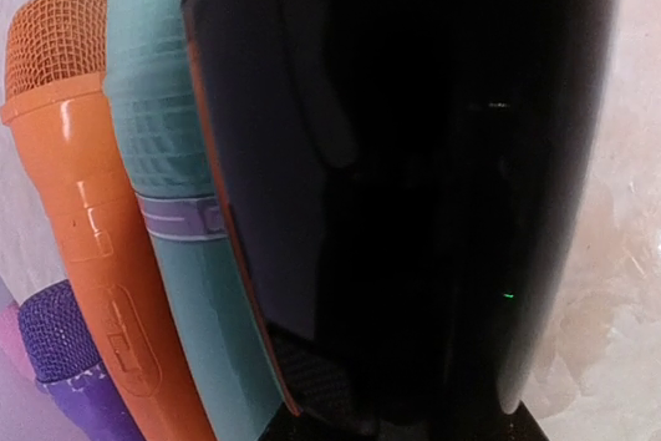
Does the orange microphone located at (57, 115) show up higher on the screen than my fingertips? Yes.
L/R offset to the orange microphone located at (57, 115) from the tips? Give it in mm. 85 mm left, more or less.
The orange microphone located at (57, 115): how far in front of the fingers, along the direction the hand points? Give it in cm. 2.3 cm more.
